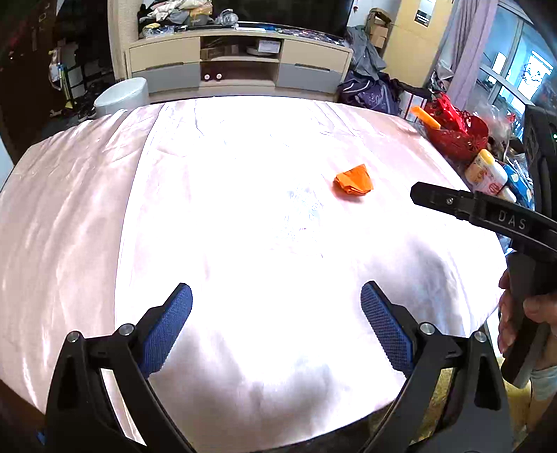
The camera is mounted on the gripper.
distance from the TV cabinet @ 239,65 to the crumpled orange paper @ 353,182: 1.435 metres
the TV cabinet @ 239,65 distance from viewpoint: 1.162 metres
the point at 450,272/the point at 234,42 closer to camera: the point at 450,272
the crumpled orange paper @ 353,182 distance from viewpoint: 0.253 metres
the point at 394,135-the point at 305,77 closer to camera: the point at 394,135
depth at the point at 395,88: 1.235 metres
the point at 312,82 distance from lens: 1.251 metres
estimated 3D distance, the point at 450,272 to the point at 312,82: 1.480 metres
